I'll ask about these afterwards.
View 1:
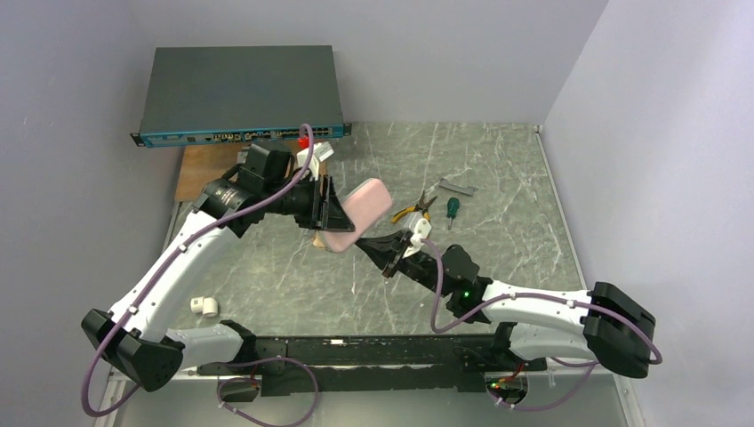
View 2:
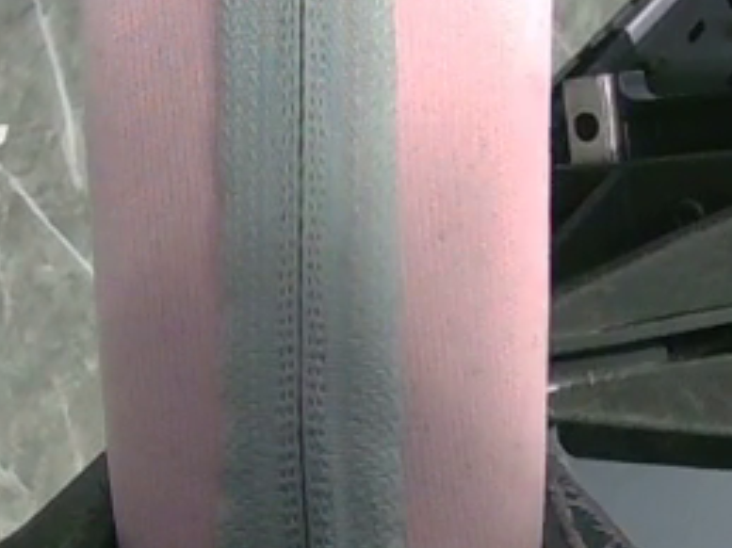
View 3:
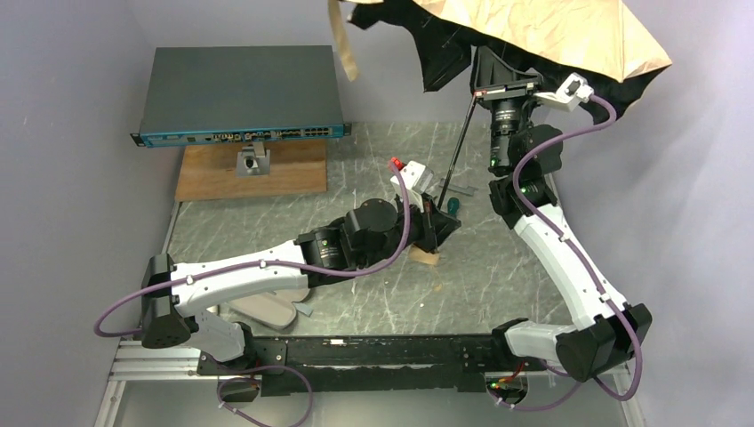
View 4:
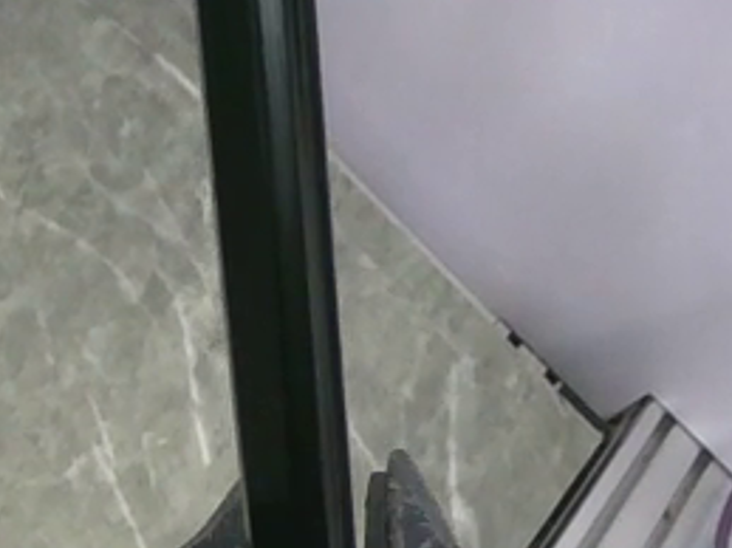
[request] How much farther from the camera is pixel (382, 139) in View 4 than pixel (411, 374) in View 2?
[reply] 58.5 cm
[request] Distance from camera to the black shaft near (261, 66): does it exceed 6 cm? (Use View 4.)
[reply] yes
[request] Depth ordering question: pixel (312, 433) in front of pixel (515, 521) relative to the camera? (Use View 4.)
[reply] yes
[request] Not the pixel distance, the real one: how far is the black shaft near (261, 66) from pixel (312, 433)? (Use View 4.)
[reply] ~2.6 cm
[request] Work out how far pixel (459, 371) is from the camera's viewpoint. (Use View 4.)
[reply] ~61.5 cm
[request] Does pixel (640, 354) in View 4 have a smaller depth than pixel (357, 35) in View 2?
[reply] no
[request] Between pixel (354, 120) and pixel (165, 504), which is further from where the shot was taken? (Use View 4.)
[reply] pixel (354, 120)
